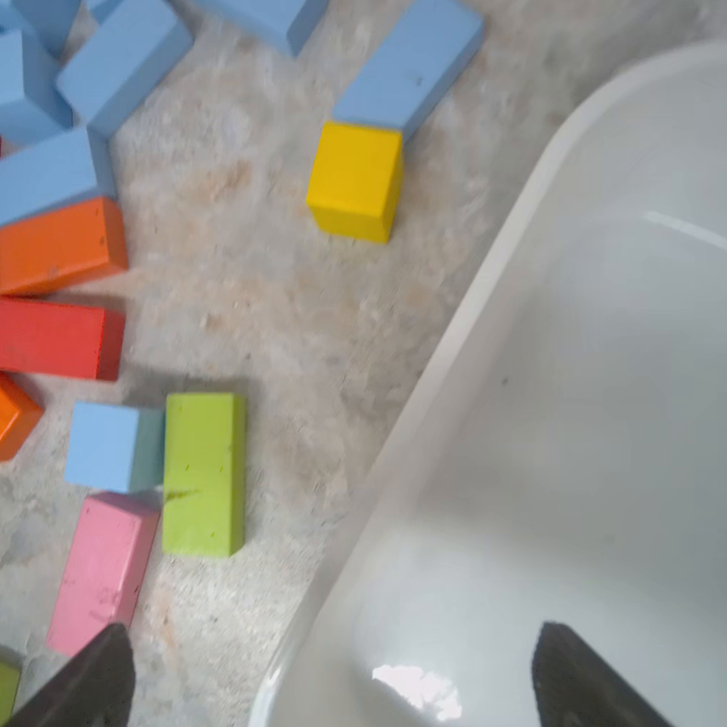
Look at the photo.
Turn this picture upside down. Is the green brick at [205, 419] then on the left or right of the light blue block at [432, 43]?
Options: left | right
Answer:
right
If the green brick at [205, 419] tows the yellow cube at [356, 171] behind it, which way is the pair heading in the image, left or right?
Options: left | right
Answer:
left
